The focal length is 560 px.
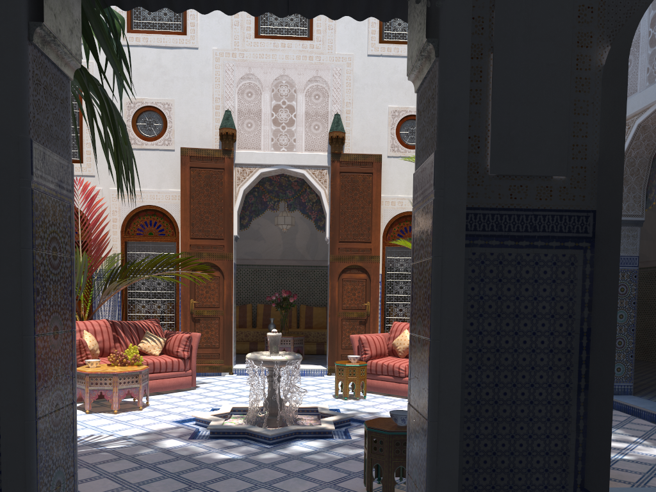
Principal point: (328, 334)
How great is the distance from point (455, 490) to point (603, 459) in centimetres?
56

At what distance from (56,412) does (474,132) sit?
1.55 metres

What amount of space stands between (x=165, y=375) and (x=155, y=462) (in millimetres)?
2311

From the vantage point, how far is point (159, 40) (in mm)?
6152

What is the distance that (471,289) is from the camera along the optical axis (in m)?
1.84

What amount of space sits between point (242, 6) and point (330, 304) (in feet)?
13.5

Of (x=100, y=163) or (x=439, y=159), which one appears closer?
(x=439, y=159)

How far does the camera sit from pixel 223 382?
5881mm

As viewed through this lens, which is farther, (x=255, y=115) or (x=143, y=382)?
(x=255, y=115)

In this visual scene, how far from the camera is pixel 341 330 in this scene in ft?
21.1

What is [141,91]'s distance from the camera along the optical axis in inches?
243

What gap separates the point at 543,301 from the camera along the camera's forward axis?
1.86 metres

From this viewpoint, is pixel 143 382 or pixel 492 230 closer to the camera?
pixel 492 230

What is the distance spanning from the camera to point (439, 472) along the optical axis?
1.58 m

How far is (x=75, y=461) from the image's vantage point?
1.80 meters

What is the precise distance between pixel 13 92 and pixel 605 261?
178 centimetres

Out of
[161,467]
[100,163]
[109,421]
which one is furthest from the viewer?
[100,163]

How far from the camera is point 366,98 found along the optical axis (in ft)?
20.8

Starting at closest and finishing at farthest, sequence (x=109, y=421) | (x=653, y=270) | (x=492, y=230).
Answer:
1. (x=492, y=230)
2. (x=109, y=421)
3. (x=653, y=270)

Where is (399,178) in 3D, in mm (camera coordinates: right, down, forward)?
(815, -1782, 6402)

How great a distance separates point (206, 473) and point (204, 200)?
13.4 feet

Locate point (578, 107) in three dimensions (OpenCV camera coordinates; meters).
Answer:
(0.81, -0.74, 1.83)

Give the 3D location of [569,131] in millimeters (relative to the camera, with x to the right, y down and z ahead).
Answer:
(788, -661, 1828)
